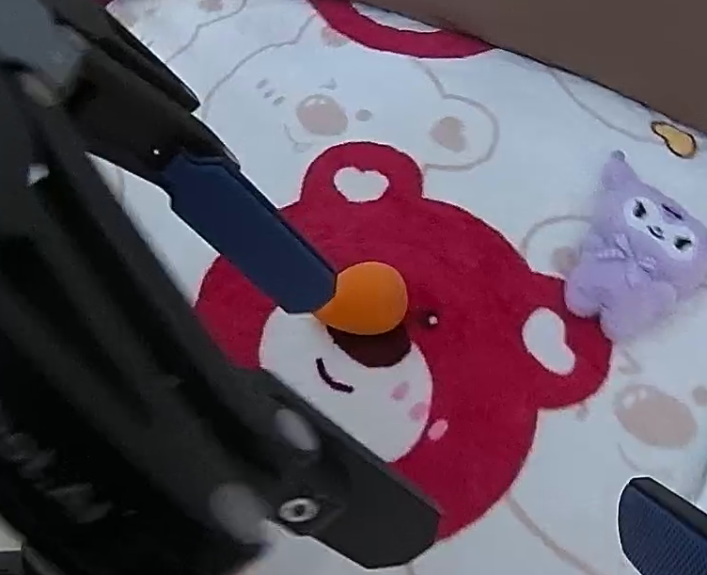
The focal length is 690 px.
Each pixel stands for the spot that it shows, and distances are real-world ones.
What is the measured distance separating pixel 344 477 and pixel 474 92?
45.6 centimetres

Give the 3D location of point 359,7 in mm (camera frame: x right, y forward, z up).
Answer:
(2, 609, 258)

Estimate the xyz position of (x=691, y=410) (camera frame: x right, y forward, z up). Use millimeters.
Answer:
(187, 353, -67)

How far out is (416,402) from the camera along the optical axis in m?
0.366

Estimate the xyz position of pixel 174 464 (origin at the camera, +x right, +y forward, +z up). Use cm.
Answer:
(-1.8, 6.7, -1.7)

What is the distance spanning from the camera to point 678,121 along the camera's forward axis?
0.489 metres

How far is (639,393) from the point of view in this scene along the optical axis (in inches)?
14.27

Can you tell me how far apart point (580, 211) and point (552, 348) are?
109 millimetres

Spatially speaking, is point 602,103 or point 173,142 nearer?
point 173,142

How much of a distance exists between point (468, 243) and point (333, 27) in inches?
10.69

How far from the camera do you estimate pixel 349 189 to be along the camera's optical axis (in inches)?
18.45

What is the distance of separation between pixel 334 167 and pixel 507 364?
191 mm

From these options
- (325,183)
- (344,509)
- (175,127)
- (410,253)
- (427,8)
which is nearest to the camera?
(344,509)

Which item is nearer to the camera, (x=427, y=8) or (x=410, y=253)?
(x=410, y=253)

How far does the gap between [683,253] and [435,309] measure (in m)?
0.151

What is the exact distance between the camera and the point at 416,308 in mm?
405

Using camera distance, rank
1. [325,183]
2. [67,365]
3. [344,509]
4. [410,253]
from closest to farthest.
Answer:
[67,365] < [344,509] < [410,253] < [325,183]

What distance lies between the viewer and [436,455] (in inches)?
13.68

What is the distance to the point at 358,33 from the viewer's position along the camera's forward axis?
582 mm

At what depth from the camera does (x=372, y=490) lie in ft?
0.387

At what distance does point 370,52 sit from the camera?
1.846 ft

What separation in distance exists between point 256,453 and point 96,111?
0.318 ft

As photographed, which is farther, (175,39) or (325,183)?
(175,39)
